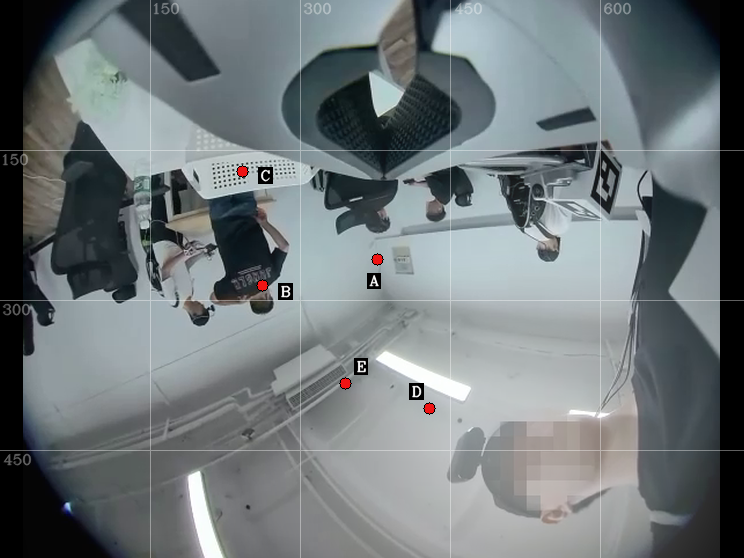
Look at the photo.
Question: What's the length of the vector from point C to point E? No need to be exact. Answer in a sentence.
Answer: It's about 3.0 metres.

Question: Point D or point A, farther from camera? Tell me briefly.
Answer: Farther: point A

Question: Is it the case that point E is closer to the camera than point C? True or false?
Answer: False.

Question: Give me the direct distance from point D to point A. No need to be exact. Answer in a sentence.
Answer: The distance is about 2.9 metres.

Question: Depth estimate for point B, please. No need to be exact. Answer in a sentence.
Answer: Its depth is about 1.2 metres.

